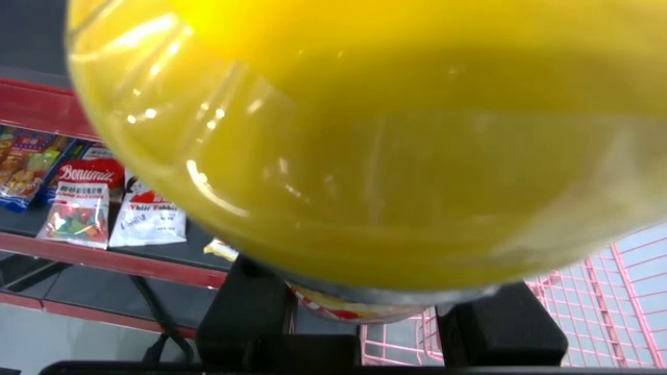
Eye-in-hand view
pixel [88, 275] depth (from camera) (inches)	38.1
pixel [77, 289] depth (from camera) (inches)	37.2
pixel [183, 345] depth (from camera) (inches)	36.4
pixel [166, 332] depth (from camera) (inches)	36.0
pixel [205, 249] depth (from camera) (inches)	24.4
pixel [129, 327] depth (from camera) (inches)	36.0
